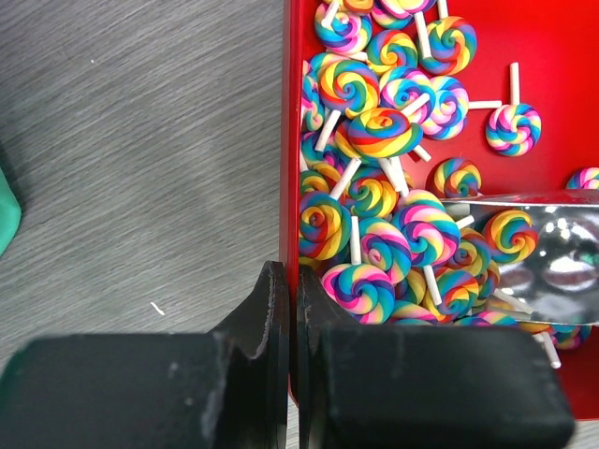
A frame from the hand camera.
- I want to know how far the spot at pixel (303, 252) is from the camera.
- ~159 mm
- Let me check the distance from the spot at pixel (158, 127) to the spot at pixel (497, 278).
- ~193 mm
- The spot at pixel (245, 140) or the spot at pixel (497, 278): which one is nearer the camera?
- the spot at pixel (497, 278)
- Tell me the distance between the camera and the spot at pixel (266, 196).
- ~207 mm
